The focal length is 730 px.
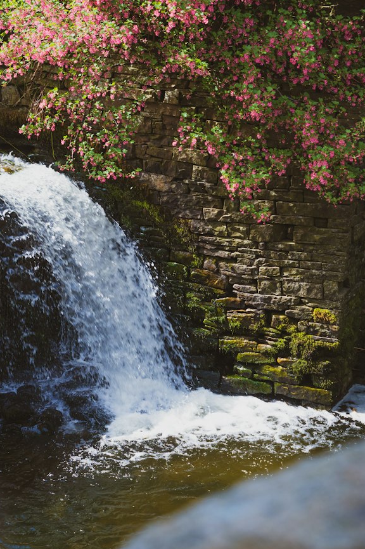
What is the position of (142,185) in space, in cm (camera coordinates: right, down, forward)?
(-35, -77, 647)

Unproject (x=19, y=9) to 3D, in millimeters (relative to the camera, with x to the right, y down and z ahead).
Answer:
(-1373, -2223, 6351)

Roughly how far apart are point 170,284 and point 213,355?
0.74 m

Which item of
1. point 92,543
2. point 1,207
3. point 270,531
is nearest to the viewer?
point 270,531

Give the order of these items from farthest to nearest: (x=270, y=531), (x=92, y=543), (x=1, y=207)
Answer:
(x=1, y=207) > (x=92, y=543) > (x=270, y=531)

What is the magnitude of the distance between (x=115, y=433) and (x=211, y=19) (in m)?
3.42

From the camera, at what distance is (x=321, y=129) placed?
5904 mm

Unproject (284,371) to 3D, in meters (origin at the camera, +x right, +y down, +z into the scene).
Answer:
(0.88, 0.84, 6.27)

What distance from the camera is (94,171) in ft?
21.1

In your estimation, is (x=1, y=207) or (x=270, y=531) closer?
(x=270, y=531)

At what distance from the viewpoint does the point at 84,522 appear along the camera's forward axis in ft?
13.3

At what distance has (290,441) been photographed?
17.9ft

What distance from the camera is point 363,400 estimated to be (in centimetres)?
666

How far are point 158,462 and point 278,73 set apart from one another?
329 cm

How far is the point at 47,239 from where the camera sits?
5.99 metres

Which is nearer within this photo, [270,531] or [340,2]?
[270,531]

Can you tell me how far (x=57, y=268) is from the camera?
598cm

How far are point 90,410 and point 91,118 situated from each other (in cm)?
253

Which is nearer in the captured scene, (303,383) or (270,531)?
(270,531)

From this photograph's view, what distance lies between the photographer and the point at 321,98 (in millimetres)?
6001

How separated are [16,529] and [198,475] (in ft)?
4.29

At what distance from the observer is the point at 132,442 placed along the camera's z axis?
16.9 ft

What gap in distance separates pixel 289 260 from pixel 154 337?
52.0 inches
